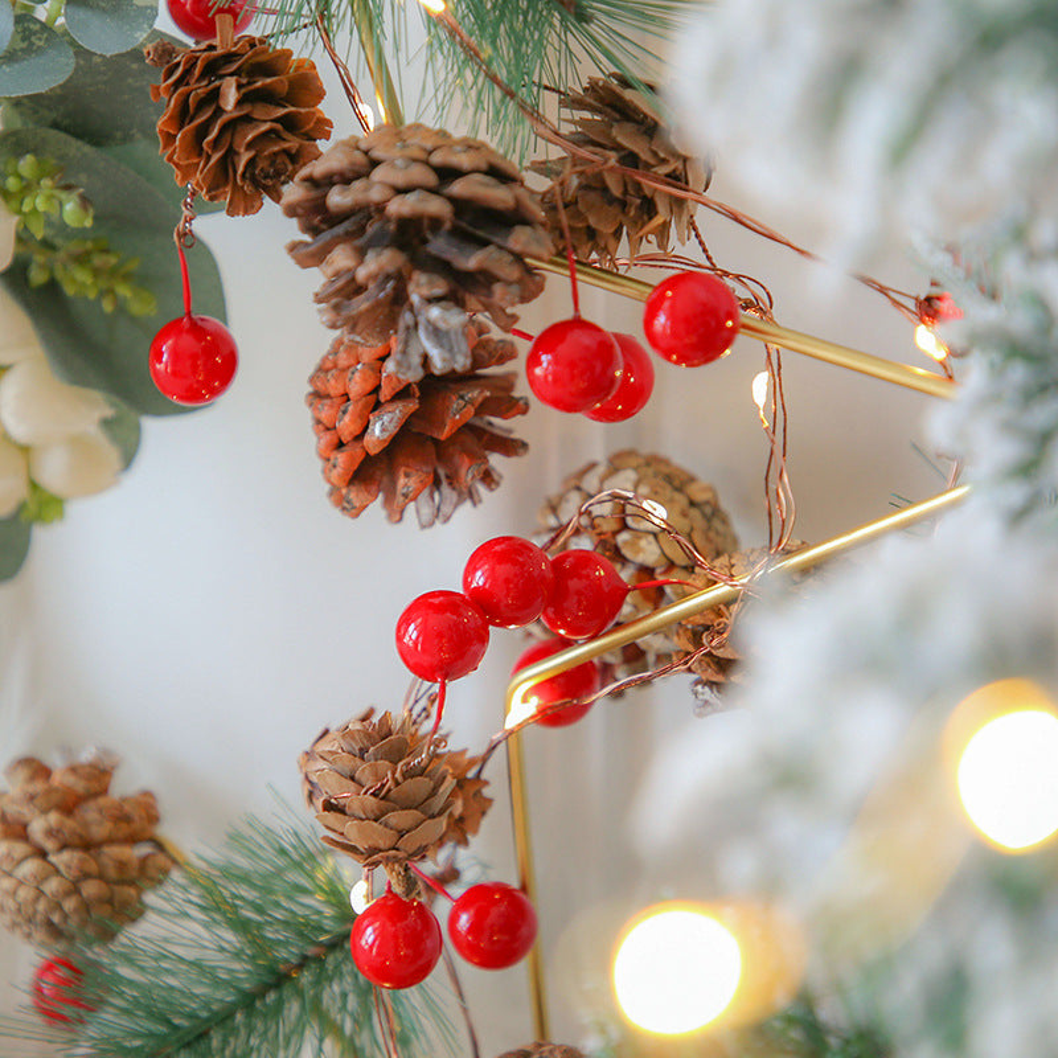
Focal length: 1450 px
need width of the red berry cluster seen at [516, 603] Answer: 0.035 metres
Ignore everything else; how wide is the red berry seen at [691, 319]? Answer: 0.014 metres
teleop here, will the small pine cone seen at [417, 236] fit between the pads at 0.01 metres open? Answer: no
